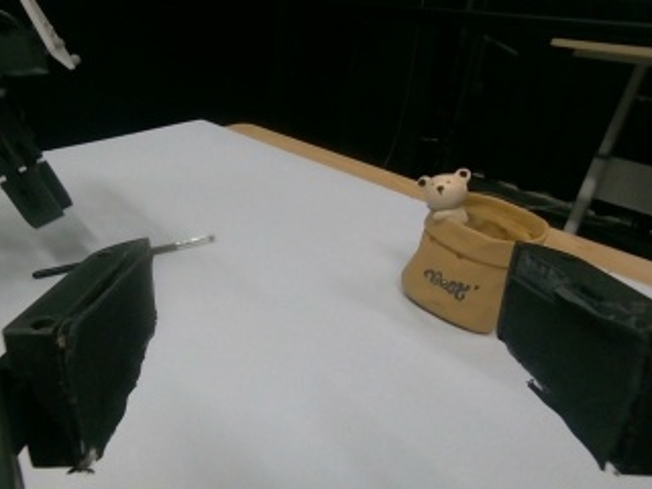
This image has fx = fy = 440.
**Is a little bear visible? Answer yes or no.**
Yes.

